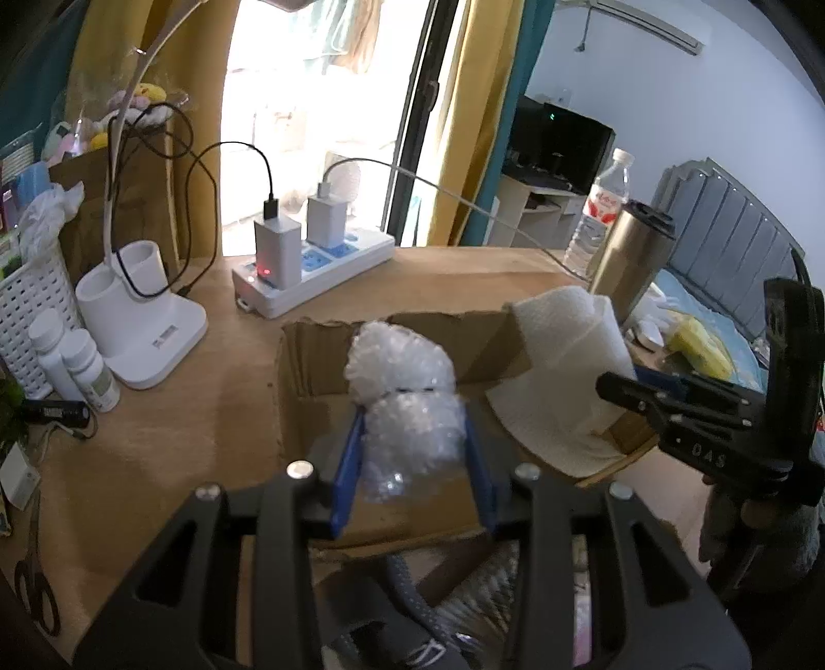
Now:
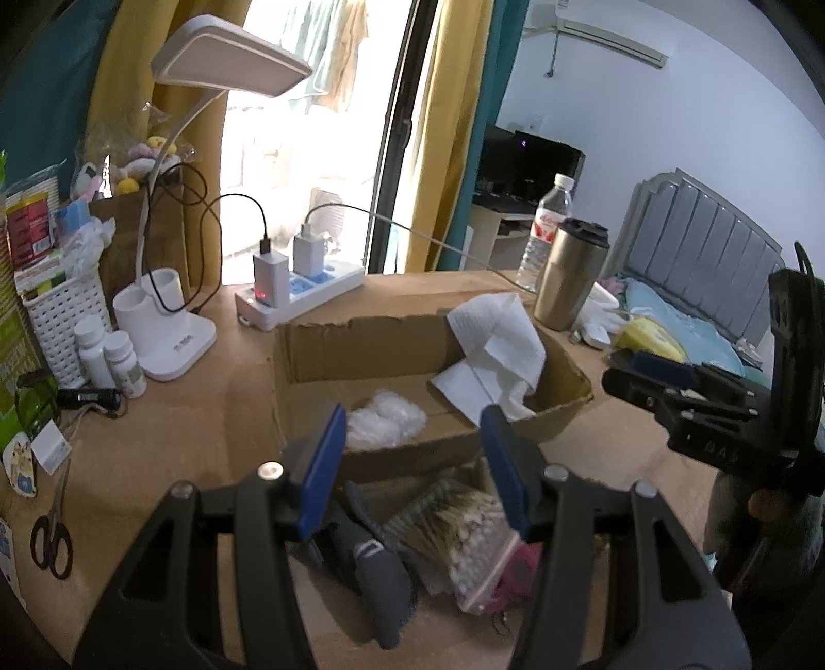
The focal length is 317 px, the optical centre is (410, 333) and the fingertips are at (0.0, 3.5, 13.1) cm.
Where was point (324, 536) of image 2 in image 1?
[365, 632]
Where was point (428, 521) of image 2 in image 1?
[501, 610]
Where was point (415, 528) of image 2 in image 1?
[482, 617]
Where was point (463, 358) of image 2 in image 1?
[530, 369]
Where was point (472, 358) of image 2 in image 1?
[542, 370]
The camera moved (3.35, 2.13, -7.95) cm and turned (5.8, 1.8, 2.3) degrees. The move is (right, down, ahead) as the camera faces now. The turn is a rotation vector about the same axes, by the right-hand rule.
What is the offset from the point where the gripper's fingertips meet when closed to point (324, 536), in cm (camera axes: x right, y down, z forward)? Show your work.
Match in image 1: (365, 632)
Lens distortion: too large to triangulate
Estimated depth ≈ 15.7 cm
Right of the camera ≈ -5.2 cm
Down from the camera ≈ 12.2 cm
Offset = (right, down, depth) - fingertips = (-5.2, 12.2, 15.7) - (0.0, 3.5, 13.1) = (-5.2, 8.7, 2.6) cm
Is that point where the fingertips would close? no
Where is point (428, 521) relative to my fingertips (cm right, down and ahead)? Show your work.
Match in image 1: (501, 610)
Lens distortion: too large to triangulate
Estimated depth ≈ 16.9 cm
Right of the camera ≈ 1.1 cm
Down from the camera ≈ 11.5 cm
Offset = (right, down, depth) - fingertips = (1.1, 11.5, 16.9) - (0.0, 3.5, 13.1) = (1.1, 8.0, 3.8) cm
Is that point where the fingertips would close? no
